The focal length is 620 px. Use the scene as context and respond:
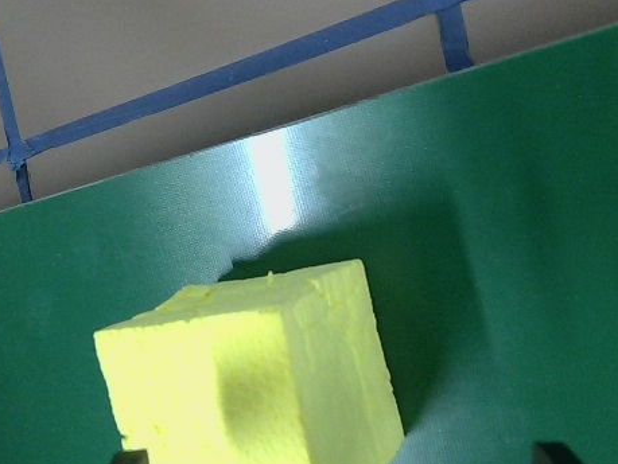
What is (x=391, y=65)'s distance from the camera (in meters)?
0.253

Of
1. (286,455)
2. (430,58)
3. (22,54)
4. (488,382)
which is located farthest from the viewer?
(22,54)

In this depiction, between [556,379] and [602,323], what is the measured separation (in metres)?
0.021

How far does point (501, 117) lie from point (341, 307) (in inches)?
2.74

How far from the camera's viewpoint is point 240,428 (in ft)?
0.516

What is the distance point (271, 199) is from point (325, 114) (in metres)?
0.034

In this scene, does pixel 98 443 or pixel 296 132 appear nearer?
pixel 296 132

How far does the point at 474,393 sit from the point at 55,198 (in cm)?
17.2

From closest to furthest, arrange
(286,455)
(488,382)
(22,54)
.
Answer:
1. (286,455)
2. (488,382)
3. (22,54)

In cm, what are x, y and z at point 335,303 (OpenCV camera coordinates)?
(0.8, 2.0, 17.5)

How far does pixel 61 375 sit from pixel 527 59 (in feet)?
0.700

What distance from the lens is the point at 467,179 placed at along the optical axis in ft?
0.596

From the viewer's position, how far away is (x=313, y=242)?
0.668 ft

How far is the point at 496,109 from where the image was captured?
176 millimetres

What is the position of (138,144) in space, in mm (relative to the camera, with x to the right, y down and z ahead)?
(-85, -44, 308)

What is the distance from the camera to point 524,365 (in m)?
0.183

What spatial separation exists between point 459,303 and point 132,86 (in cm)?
20.0

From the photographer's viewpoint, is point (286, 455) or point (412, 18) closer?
point (286, 455)

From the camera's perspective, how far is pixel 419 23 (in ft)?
0.807

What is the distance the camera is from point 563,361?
0.585ft

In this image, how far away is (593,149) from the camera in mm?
168

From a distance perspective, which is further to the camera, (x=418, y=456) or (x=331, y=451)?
(x=418, y=456)

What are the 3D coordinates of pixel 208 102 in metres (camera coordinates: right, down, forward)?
(-0.047, -0.060, 0.289)
